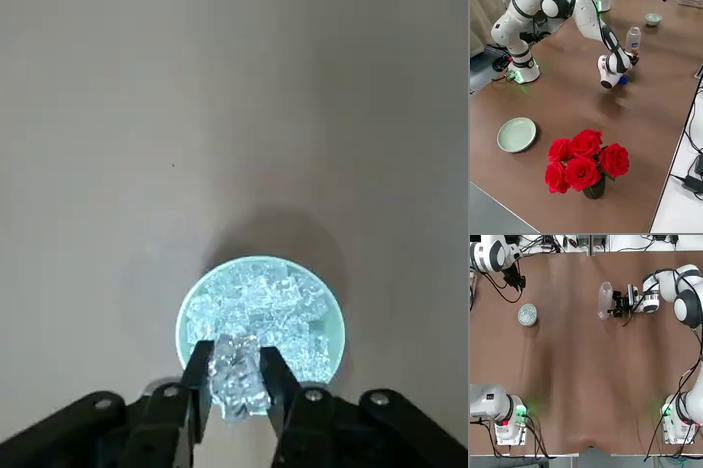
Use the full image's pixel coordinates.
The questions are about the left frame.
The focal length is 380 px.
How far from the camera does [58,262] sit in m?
0.356

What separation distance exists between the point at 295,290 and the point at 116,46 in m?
0.250

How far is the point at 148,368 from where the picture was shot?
1.202ft

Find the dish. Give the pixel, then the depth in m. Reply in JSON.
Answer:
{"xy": [262, 317], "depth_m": 0.311}

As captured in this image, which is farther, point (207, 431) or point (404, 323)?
point (207, 431)

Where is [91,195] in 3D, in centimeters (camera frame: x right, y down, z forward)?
(-12.5, -3.4, 34.4)

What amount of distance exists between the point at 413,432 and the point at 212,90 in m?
0.297

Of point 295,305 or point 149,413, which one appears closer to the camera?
point 149,413

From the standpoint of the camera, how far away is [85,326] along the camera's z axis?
364 millimetres

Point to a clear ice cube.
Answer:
(235, 385)

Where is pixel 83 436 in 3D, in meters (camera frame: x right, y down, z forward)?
(-0.037, 0.050, 0.095)

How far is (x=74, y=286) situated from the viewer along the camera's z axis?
358 millimetres

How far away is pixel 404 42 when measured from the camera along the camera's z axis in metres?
0.306

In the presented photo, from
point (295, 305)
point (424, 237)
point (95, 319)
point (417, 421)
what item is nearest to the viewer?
point (417, 421)

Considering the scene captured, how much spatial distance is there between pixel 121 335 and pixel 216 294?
0.383 ft

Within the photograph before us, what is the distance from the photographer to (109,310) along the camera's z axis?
0.360 metres

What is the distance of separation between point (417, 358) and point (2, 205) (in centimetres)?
40.8

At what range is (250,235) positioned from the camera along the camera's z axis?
0.340 meters

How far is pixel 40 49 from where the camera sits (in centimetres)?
32.8
